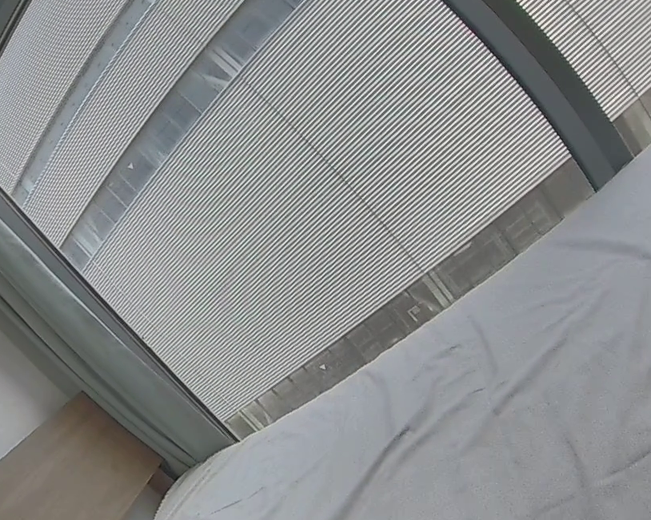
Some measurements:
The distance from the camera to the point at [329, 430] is 88.2 cm.
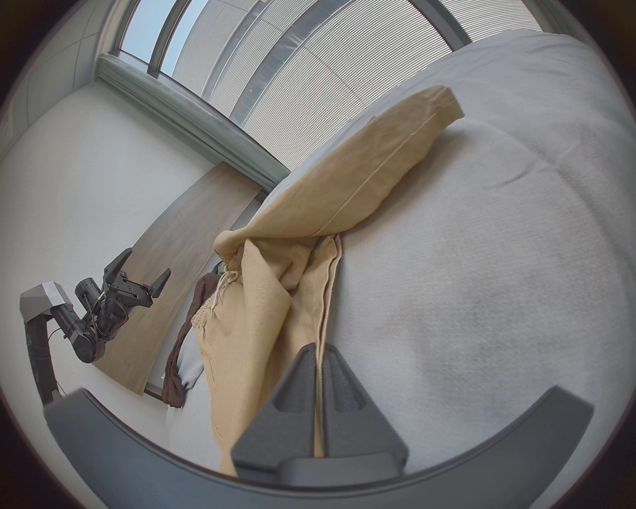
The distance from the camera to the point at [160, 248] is 70.6 cm.
